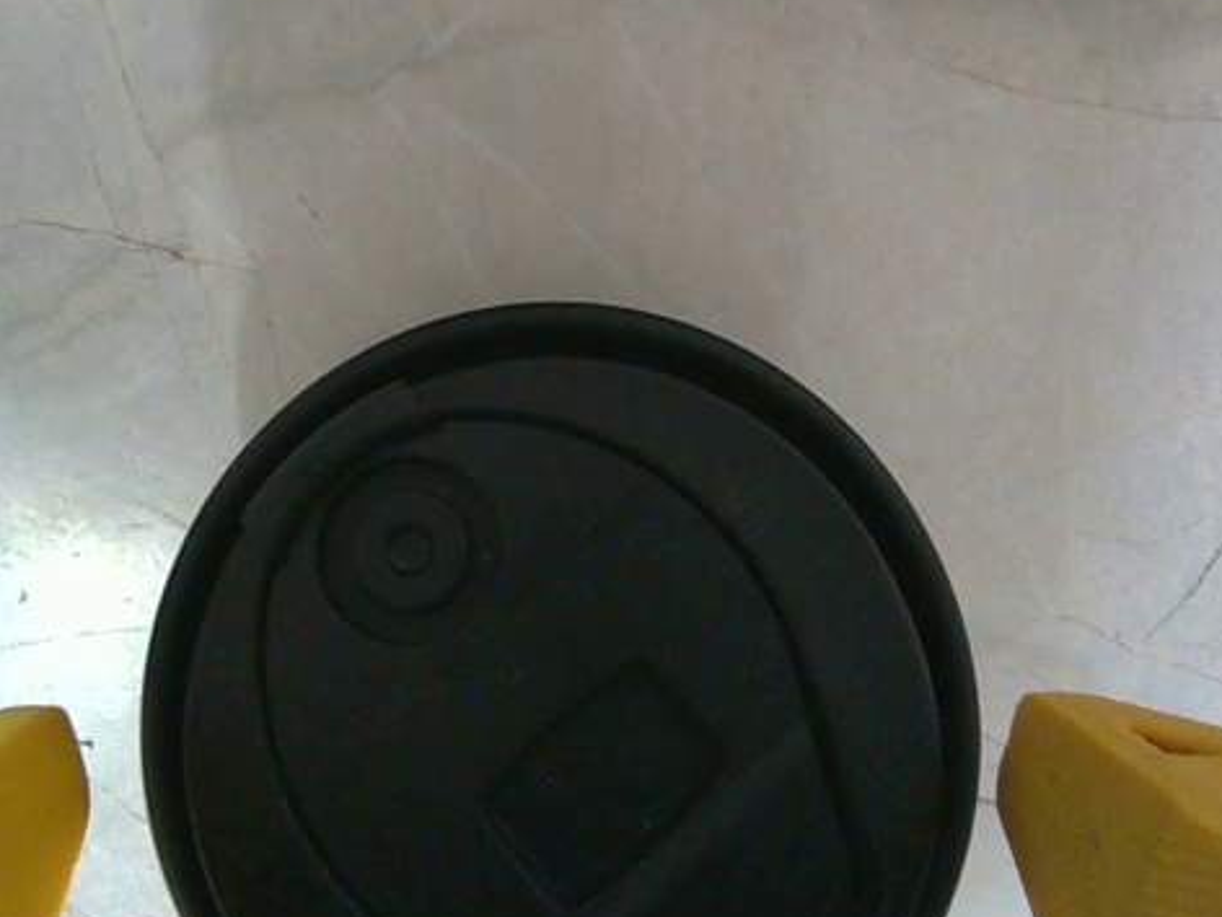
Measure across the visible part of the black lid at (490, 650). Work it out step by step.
Physical span ~ 8.6 cm
Opposite edges: (151, 650), (966, 650)
Span in pixels = 966 - 151 = 815 px
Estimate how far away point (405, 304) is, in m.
0.169
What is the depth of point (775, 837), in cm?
9.4
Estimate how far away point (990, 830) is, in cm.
19.0
